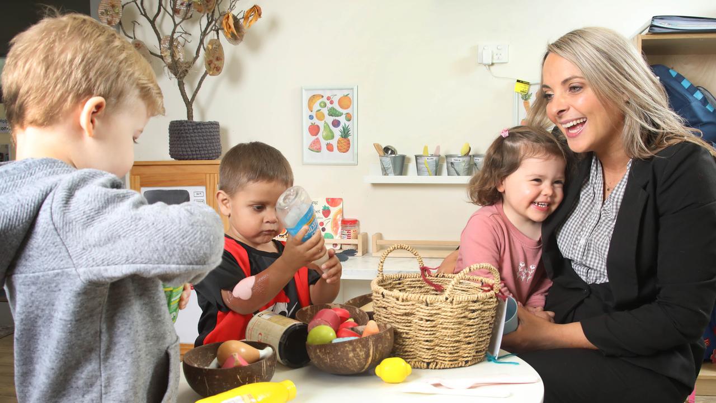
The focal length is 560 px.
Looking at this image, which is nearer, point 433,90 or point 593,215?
point 593,215

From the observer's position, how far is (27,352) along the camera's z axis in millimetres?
778

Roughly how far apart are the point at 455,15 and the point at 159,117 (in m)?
1.82

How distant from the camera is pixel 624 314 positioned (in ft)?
4.47

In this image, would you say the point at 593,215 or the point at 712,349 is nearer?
the point at 593,215

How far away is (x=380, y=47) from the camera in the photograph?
310cm

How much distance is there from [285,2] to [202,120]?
836 mm

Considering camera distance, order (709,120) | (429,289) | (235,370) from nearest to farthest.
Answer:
(235,370) < (429,289) < (709,120)

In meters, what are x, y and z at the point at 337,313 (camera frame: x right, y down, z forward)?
(-0.04, 0.23, 1.18)

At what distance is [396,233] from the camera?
10.4ft

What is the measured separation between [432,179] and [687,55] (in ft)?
4.63

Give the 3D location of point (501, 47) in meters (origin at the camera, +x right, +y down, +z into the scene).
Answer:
(0.75, -0.81, 2.97)

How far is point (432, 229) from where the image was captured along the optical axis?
3.14 metres

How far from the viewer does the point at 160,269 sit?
2.29ft

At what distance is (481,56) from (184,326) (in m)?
2.13

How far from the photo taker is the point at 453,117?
3.06 meters

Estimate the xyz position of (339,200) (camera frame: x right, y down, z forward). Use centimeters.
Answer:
(-10, 0, 321)

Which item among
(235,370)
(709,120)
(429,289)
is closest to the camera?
(235,370)

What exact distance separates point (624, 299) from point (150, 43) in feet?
9.78

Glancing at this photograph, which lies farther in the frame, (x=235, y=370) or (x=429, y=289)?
(x=429, y=289)

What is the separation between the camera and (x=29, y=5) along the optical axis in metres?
3.49

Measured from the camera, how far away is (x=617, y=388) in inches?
52.9

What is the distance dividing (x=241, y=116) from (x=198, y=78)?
34 centimetres
